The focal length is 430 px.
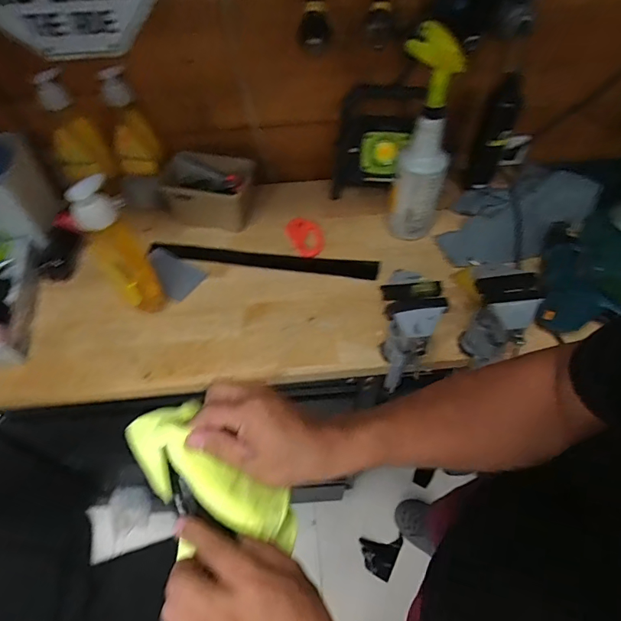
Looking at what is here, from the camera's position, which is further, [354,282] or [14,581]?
[14,581]

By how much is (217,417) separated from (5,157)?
2.284 ft

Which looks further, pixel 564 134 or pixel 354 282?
pixel 564 134

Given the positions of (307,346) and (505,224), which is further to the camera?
(505,224)

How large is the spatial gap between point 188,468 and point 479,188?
736mm

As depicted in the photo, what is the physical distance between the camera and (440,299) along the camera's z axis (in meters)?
0.532

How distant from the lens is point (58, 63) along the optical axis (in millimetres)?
711

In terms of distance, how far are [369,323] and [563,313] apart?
0.293 metres

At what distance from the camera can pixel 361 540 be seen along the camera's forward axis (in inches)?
47.90

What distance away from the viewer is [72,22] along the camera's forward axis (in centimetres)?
67.9

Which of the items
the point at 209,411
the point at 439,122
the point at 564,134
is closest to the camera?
the point at 209,411

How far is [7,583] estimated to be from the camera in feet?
3.526

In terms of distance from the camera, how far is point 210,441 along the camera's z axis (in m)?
0.350

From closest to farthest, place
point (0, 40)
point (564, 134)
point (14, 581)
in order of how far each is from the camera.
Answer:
point (0, 40), point (564, 134), point (14, 581)

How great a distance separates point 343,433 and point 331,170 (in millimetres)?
706

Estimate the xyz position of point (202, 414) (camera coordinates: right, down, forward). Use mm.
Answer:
(-90, 87, 354)

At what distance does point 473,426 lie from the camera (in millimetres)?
359

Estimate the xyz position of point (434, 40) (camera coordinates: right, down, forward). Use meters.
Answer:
(0.164, -0.358, 0.564)

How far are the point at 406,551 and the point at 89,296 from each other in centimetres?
106.0

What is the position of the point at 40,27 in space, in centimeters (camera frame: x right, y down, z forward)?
(-42.8, -45.0, 67.8)

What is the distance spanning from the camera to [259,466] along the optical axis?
33.6 cm

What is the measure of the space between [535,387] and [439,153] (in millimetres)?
420

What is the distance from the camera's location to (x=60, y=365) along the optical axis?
64.3 centimetres
